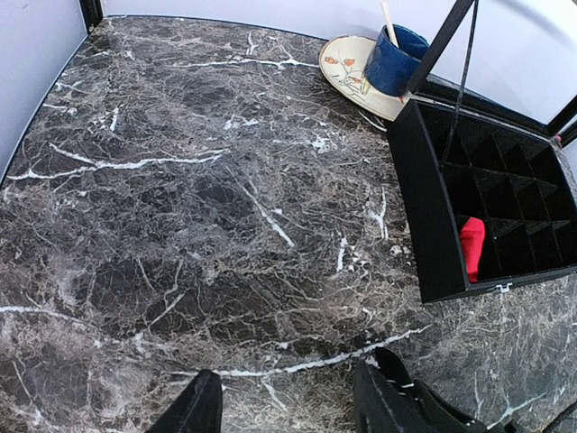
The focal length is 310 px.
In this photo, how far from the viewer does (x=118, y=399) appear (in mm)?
226

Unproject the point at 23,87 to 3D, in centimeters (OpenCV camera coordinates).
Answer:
(-39.0, -19.8, 32.8)

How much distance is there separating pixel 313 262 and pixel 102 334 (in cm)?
22.5

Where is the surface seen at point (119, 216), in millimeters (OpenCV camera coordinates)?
(-170, -2, 296)

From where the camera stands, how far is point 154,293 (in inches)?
10.79

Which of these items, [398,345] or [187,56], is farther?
[187,56]

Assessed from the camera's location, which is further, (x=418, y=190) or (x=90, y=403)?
(x=418, y=190)

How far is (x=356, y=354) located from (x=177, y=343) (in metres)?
0.18

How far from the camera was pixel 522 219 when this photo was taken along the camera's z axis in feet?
1.12

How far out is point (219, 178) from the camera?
336 mm

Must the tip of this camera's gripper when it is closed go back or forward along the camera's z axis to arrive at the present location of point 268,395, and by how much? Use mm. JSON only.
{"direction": "forward", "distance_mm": 166}

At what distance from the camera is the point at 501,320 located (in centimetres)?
33.4

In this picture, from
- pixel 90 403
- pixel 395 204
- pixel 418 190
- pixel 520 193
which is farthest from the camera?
pixel 520 193

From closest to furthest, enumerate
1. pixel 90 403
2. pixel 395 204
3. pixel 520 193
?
pixel 90 403 < pixel 395 204 < pixel 520 193

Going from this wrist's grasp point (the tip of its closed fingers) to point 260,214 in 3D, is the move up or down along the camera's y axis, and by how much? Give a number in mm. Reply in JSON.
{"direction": "up", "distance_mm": 56}

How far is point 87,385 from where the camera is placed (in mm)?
223

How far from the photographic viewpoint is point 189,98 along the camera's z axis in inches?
14.73

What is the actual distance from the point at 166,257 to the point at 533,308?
51.6cm

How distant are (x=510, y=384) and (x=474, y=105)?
0.40 metres

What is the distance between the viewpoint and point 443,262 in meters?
0.29

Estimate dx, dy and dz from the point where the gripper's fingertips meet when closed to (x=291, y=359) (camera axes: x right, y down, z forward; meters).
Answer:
(0.008, 0.083, 0.184)

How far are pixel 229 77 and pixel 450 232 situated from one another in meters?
0.35

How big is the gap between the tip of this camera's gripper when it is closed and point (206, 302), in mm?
206

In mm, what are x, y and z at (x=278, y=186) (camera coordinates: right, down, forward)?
(-3, -35, 346)

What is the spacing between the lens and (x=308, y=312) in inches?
11.67

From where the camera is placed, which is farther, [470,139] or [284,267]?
[470,139]

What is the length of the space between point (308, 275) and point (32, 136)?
393 mm
